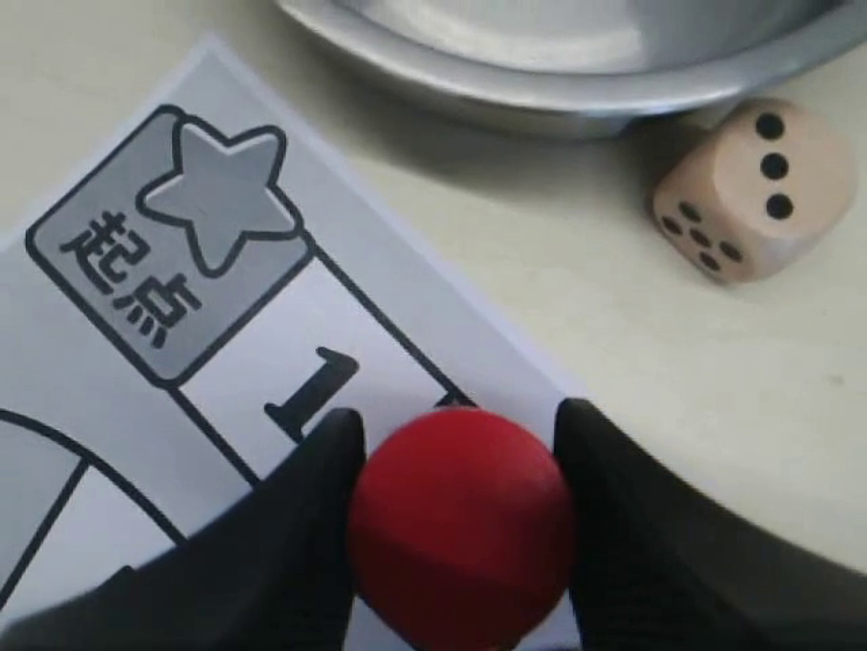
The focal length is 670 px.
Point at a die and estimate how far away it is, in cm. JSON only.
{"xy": [768, 182], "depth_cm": 13.0}
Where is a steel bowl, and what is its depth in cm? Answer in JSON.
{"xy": [539, 75], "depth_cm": 11.8}
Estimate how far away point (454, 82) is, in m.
0.117
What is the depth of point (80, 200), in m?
0.161
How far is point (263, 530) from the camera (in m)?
0.077
